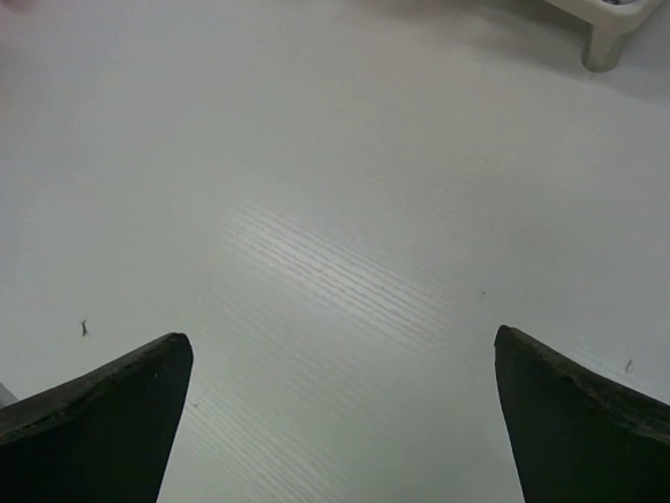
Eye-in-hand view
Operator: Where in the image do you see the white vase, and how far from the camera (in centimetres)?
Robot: This image doesn't seem to have a white vase in it.
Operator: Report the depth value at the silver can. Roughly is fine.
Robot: I can't see the silver can here.
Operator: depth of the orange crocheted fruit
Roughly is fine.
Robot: No orange crocheted fruit in view, so I can't say.
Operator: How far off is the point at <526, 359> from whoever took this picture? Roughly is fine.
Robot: Roughly 12 centimeters
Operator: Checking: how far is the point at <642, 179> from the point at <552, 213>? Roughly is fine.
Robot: Roughly 6 centimeters
